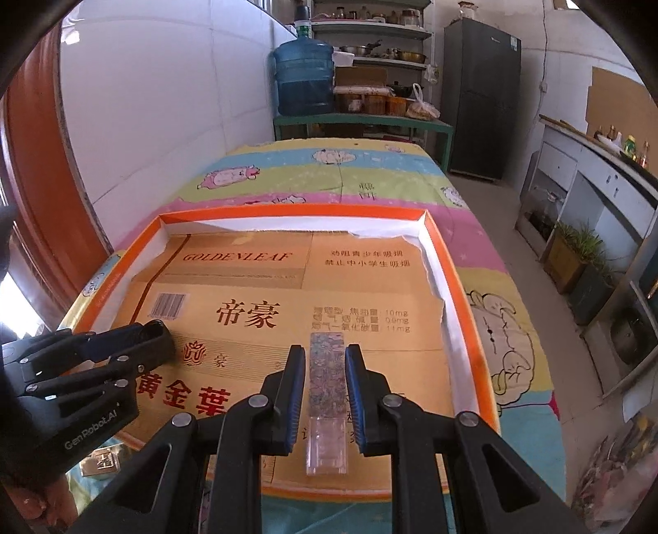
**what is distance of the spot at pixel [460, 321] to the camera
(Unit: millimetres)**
It's about 149 millimetres away.

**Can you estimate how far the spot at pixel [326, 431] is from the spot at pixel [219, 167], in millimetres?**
About 526 millimetres apart.

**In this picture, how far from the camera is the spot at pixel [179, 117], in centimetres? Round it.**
I'd estimate 36 centimetres.

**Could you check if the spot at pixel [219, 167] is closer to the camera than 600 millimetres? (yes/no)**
Yes.

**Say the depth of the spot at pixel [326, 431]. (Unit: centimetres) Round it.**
Maybe 10 centimetres.

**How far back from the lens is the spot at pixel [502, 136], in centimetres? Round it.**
It's 149 centimetres away.

